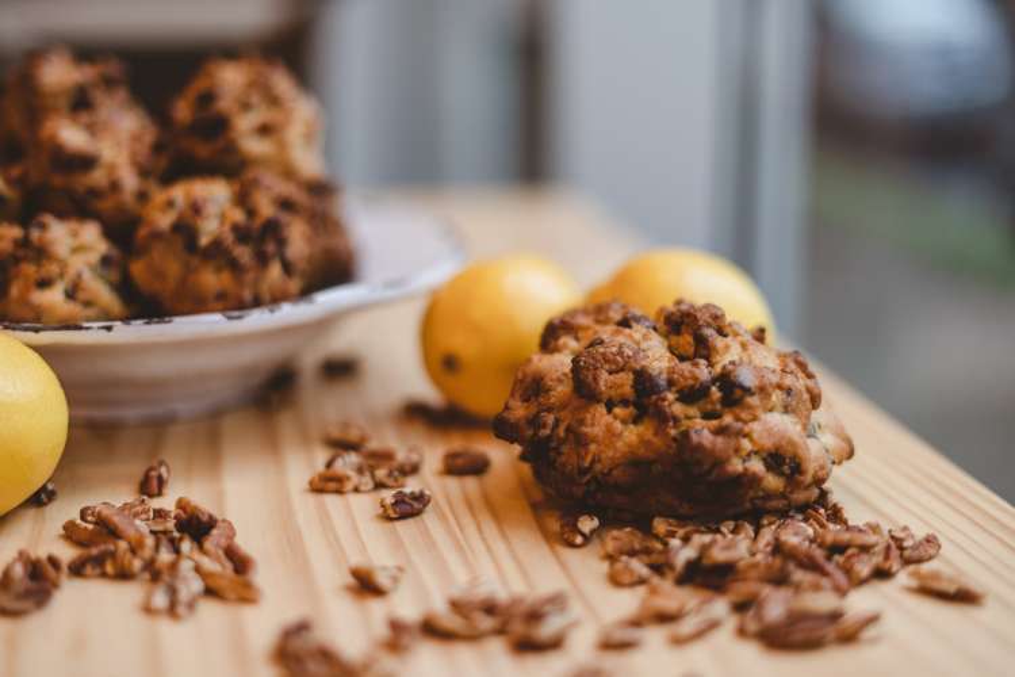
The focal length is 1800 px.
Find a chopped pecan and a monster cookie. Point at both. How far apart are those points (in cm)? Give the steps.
Chopped pecan: pixel (945, 585), depth ≈ 48.5 cm
Monster cookie: pixel (670, 416), depth ≈ 51.0 cm
Offset in the image plane ≈ 8.4 cm
Depth offset = 51.0 - 48.5 = 2.5 cm
Straight-line distance = sqrt(offset in the image plane^2 + depth offset^2) = sqrt(8.4^2 + 2.5^2) = 8.8 cm
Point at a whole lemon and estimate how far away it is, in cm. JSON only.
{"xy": [688, 285], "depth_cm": 61.2}
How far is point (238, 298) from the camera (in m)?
0.58
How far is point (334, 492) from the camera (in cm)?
55.7
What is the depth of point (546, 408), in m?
0.53
